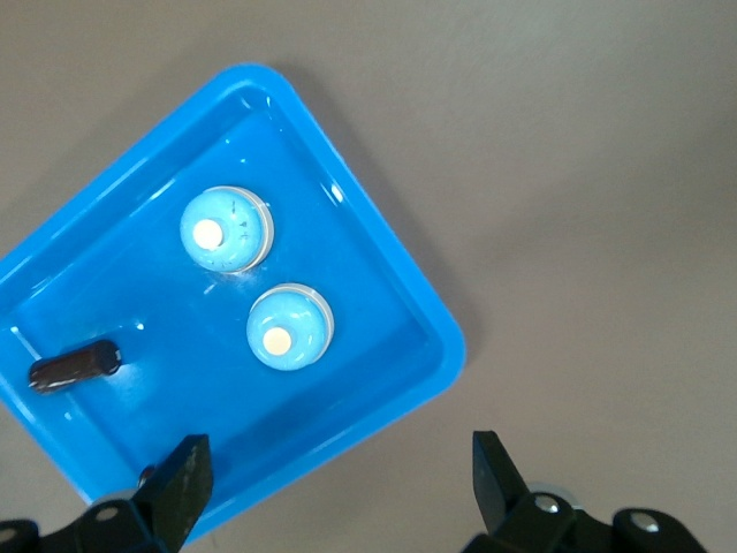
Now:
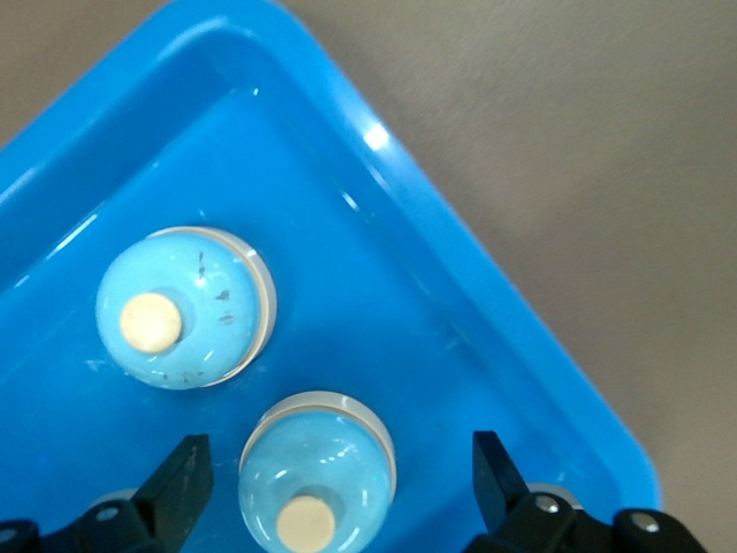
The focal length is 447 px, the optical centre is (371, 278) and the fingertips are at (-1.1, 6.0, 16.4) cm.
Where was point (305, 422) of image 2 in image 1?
[284, 296]
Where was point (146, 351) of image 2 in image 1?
[204, 249]
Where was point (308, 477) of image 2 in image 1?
[281, 321]
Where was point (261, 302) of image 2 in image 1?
[264, 230]
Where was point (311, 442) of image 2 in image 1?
[285, 305]
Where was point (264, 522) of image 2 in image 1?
[258, 339]
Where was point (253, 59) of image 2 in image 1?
[266, 100]
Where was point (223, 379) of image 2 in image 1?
[242, 270]
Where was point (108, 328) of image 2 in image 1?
[186, 236]
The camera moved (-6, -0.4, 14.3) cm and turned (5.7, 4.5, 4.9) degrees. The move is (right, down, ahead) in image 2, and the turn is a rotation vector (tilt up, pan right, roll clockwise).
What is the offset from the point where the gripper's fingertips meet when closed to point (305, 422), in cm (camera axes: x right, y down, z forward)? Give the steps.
In image 1: (284, 296)
Lens distortion: small
Without the rotation = (284, 296) rotated by (-5.7, -4.5, -4.9) degrees = (250, 351)
Shift in y = 351 - 422 = -71 px
Pixels from centre = 351 - 278 = 73 px
Depth = (focal length * move down - pixels from centre * move ahead) / shift = (447 * (-0.4) - 73 * 14.3) / (-71) = (-178.8 - 1043.9) / (-71) = -1222.7 / (-71) = 17.2 cm
Right of the camera = (x - centre x) * depth / focal length = (305 - 371) * 17.2 / 447 = -2.5 cm
Down from the camera = (y - centre y) * depth / focal length = (422 - 278) * 17.2 / 447 = 5.5 cm
Offset = (right, down, depth) - fingertips = (-2.5, 5.5, 17.2) - (-1.1, 6.0, 16.4) = (-1.4, -0.5, 0.8) cm
Between the fingers? maybe
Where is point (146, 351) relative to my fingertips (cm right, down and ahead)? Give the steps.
In image 1: (204, 249)
Lens distortion: small
Without the rotation = (204, 249) rotated by (-5.7, -4.5, -4.9) degrees = (163, 310)
Shift in y = 310 - 351 = -41 px
Pixels from centre = 310 - 278 = 32 px
Depth = (focal length * move down - pixels from centre * move ahead) / shift = (447 * (-0.4) - 32 * 14.3) / (-41) = (-178.8 - 457.6) / (-41) = -636.4 / (-41) = 15.5 cm
Right of the camera = (x - centre x) * depth / focal length = (146 - 371) * 15.5 / 447 = -7.8 cm
Down from the camera = (y - centre y) * depth / focal length = (351 - 278) * 15.5 / 447 = 2.5 cm
Offset = (right, down, depth) - fingertips = (-7.8, 2.5, 15.5) - (-1.1, 6.0, 16.4) = (-6.7, -3.5, -0.9) cm
Between the fingers? no
